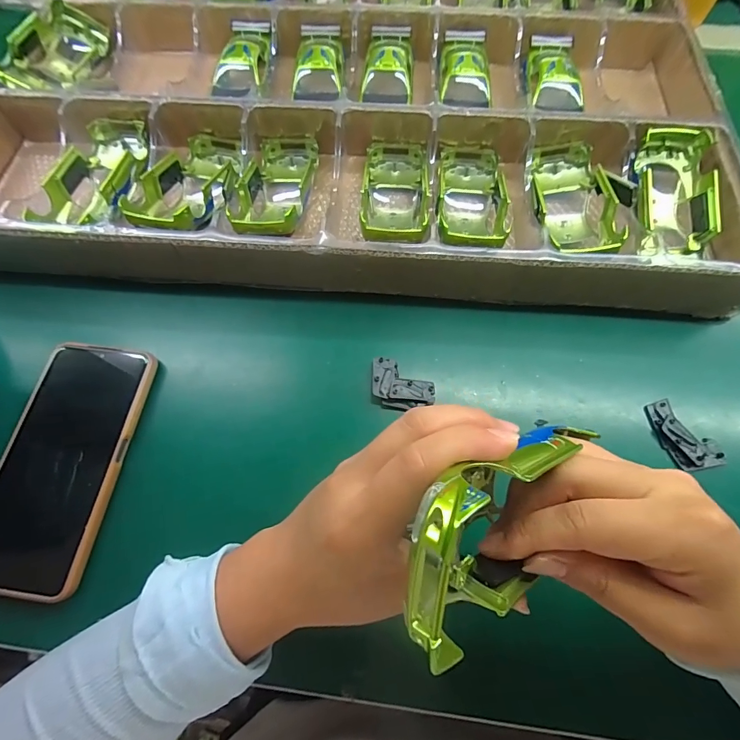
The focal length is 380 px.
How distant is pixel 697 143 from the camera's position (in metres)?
0.312

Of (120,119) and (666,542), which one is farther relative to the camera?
(120,119)

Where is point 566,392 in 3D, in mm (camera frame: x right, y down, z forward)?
(147, 17, 286)

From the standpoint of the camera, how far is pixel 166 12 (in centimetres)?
39.7

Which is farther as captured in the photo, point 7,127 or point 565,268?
point 7,127

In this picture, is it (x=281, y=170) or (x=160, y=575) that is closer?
(x=160, y=575)

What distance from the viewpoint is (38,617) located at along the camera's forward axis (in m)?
0.228

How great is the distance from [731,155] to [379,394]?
0.343m

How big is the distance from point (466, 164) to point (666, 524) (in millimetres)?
328

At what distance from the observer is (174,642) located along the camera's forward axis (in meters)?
0.171

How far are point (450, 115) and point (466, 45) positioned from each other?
0.460ft

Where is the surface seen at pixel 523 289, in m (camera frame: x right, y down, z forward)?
(0.116, -0.061, 0.290)

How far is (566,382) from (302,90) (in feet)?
1.271

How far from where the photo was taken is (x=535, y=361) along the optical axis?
0.293 metres

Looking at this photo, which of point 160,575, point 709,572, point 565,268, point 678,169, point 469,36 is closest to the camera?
point 709,572

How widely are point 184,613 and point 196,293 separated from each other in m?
0.235

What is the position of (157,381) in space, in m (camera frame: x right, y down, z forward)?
(-0.161, 0.009, 0.291)

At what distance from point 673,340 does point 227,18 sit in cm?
51.5

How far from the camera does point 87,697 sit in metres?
0.171

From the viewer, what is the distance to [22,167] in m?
0.364

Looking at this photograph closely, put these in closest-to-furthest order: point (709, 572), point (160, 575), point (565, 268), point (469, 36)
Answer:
point (709, 572)
point (160, 575)
point (565, 268)
point (469, 36)

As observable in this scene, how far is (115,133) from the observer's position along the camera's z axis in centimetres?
35.1

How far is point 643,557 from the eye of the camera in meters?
0.129
